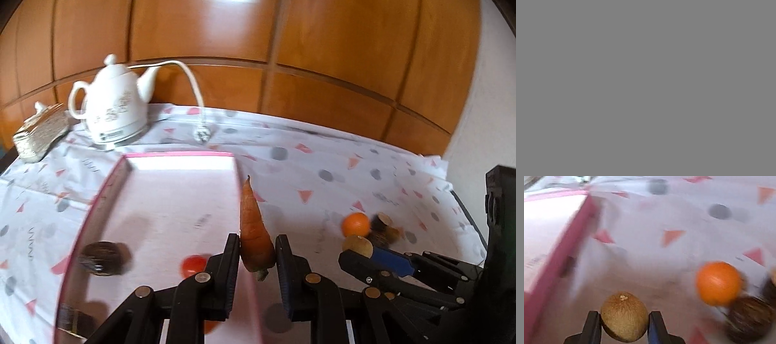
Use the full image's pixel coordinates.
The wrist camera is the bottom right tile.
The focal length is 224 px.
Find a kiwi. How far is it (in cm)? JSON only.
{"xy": [625, 321], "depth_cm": 10.9}
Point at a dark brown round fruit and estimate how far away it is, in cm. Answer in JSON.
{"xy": [750, 319], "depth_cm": 14.9}
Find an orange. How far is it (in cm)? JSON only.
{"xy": [717, 283], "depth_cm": 17.1}
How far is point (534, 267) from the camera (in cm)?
25.3
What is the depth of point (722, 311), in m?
0.180
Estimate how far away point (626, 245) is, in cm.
26.0
